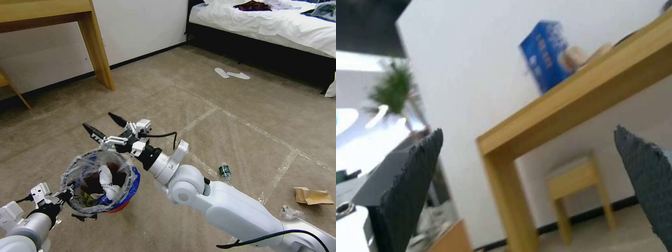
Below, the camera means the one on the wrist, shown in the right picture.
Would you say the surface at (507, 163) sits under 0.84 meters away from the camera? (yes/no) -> No.
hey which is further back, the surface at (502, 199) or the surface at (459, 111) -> The surface at (459, 111).
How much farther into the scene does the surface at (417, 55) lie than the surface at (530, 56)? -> 0.91 meters.
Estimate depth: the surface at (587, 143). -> 1.55 meters.
